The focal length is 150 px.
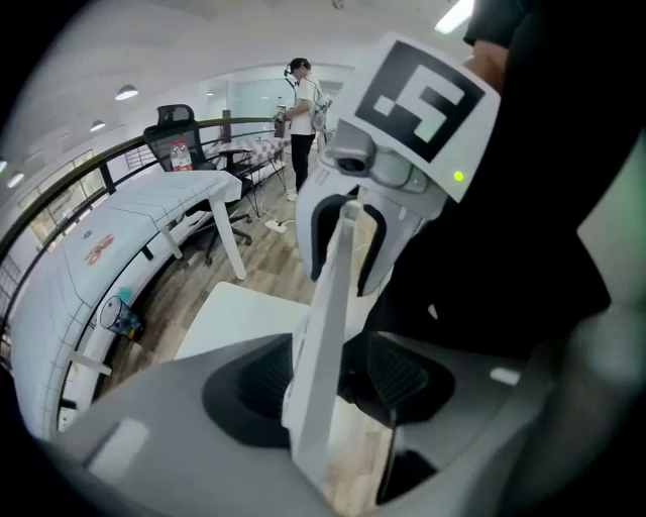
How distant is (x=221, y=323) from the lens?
43.6 cm

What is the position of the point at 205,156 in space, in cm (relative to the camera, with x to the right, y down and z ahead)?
(-107.9, -91.5, 98.7)

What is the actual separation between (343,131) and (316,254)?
0.345 feet

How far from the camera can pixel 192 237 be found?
46.18 inches

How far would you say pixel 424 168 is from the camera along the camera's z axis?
0.08m

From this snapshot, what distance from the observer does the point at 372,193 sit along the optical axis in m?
0.12

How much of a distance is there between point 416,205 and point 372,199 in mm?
37

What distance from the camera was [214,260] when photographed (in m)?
1.09

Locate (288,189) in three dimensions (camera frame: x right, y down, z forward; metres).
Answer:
(-0.573, -1.040, 2.136)

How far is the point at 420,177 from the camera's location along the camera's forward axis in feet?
0.32

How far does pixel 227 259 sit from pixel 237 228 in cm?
41.3

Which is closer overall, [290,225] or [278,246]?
[278,246]

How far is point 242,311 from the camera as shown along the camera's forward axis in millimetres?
484

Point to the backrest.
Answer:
[328, 302]

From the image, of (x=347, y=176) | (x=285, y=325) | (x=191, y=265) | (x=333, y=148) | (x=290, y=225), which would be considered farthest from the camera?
(x=290, y=225)

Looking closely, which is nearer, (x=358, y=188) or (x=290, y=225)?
(x=358, y=188)

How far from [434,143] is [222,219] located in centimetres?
86.3

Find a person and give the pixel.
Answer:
(300, 121)

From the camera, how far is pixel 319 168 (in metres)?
0.12
